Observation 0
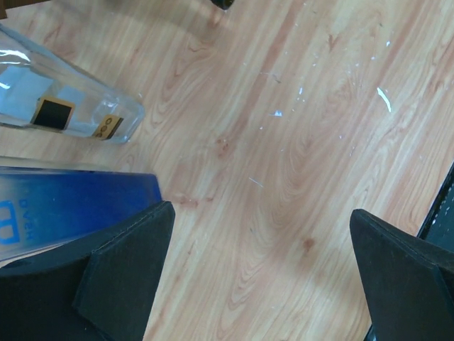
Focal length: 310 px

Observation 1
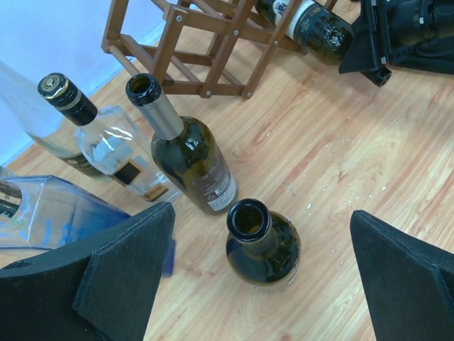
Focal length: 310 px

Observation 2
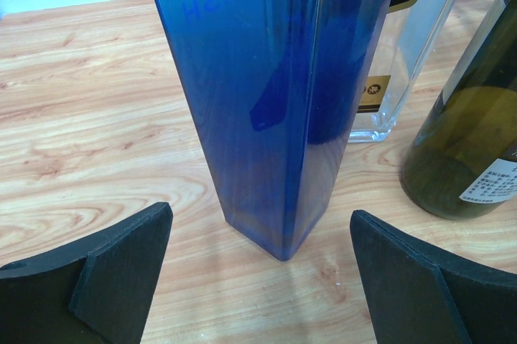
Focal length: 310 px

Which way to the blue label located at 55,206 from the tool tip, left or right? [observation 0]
left
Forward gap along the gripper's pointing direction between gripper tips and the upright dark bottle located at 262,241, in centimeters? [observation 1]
1.7
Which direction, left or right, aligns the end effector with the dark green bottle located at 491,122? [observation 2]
right
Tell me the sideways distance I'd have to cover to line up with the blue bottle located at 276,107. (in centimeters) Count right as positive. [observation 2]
+0.5
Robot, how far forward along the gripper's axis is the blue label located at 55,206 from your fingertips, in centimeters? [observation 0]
5.6
